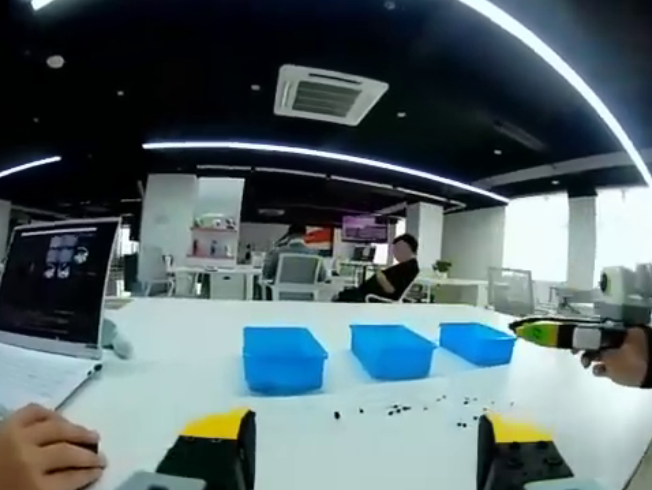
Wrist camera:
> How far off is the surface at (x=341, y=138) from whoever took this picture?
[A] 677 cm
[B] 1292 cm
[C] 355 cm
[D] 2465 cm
[C]
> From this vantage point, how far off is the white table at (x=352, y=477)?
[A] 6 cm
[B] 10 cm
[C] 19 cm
[C]
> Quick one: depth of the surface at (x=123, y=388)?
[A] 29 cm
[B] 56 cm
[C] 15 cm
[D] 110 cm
[A]
